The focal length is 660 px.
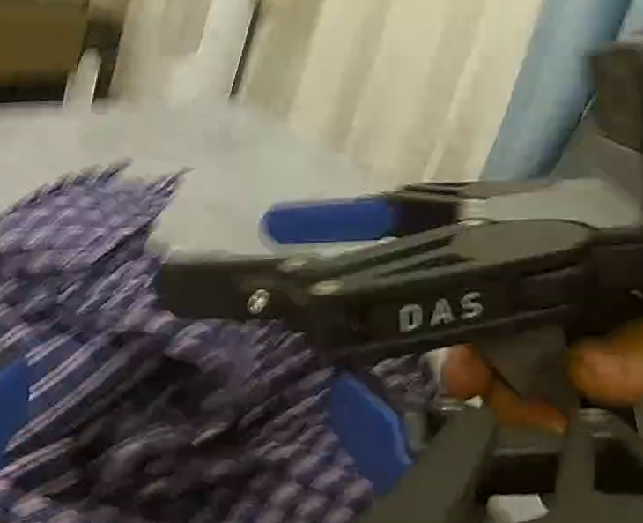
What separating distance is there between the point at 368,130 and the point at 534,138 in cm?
46.2

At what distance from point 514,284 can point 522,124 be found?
157.5 centimetres

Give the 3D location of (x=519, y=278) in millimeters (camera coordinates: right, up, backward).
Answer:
(55, -5, -176)

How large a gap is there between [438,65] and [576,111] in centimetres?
39.1

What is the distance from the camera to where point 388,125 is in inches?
69.77

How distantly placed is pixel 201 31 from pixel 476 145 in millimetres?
828

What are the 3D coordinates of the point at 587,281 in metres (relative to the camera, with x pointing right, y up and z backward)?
(0.078, -0.007, -0.181)

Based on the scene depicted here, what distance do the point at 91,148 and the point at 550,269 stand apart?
1.716 feet

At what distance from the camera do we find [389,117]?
1.766 meters

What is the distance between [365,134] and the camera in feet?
5.936

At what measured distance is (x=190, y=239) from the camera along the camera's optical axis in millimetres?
523

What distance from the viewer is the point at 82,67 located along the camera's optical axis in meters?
1.692

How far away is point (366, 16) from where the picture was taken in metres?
1.744

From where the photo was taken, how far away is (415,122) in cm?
174.4

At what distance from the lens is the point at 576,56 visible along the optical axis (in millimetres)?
1512

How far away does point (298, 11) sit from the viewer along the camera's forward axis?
71.72 inches

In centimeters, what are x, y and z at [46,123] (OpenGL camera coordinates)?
(-27.9, 14.1, -61.9)
